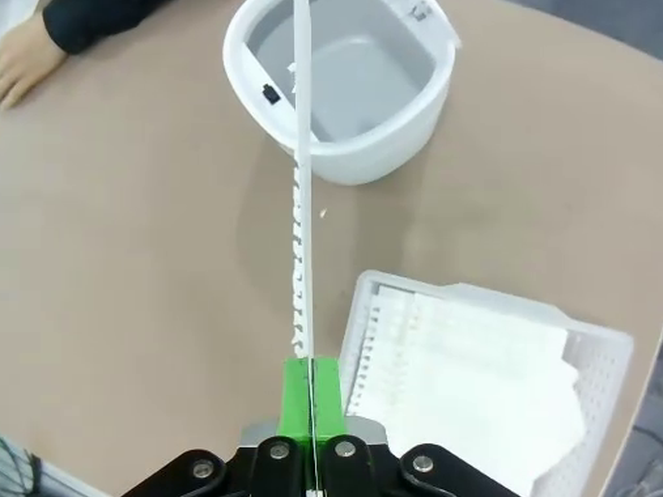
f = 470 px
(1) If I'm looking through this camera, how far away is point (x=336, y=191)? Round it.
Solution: The depth is 40 centimeters.
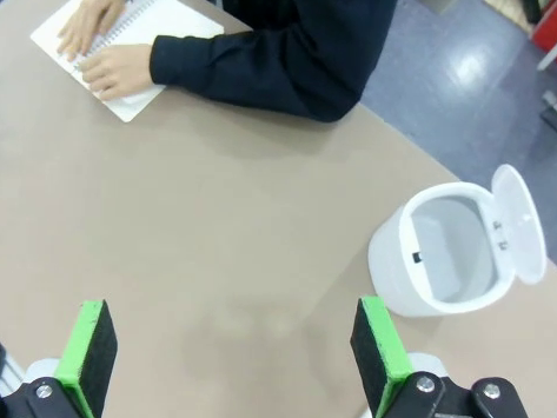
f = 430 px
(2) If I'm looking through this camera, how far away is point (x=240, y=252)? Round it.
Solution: The depth is 54 centimeters.
